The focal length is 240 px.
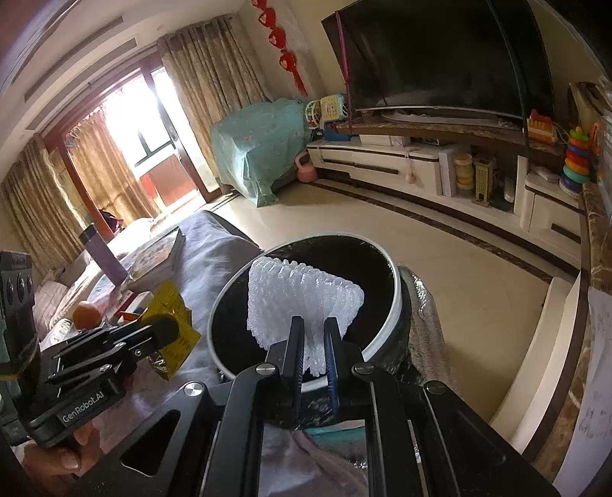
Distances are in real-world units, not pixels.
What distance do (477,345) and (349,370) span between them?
2.451 ft

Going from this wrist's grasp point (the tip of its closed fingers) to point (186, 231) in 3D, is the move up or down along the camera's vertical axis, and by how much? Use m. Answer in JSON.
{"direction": "up", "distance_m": 0.120}

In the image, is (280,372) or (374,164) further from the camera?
(374,164)

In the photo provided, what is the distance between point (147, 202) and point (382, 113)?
12.287 ft

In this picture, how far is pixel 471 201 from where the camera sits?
0.921 metres

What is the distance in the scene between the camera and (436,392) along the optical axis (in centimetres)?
6.5

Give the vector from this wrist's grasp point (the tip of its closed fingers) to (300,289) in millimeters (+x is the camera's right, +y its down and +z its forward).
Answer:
(-8, -19, 18)

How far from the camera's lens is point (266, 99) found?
243.0 centimetres

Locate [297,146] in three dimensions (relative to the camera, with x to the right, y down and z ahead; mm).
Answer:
(-115, -998, 1870)

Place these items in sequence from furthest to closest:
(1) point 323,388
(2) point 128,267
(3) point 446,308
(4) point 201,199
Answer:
1. (4) point 201,199
2. (3) point 446,308
3. (2) point 128,267
4. (1) point 323,388

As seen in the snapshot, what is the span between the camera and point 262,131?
182.7 centimetres

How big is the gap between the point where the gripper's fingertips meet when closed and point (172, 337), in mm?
146

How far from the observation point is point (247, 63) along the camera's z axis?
6.742 ft

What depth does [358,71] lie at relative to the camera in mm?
1144

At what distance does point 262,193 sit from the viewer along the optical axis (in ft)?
6.317

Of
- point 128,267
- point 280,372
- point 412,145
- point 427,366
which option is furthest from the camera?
point 412,145

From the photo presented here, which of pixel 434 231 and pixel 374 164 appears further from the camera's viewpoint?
pixel 374 164

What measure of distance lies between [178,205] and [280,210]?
2529mm

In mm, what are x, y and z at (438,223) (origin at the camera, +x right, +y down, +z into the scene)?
(646, -193, 1054)

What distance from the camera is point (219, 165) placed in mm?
2405

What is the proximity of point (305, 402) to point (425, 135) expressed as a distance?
1.179 m

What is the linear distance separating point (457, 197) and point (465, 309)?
23.39 inches

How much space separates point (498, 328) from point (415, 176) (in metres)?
0.851

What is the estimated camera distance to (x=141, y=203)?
3141 millimetres

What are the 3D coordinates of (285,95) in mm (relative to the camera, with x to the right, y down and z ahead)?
(-277, -1882, 2189)

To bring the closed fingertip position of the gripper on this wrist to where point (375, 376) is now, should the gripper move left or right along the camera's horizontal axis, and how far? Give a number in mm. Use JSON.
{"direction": "right", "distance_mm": 21}

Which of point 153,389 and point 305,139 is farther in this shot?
point 305,139
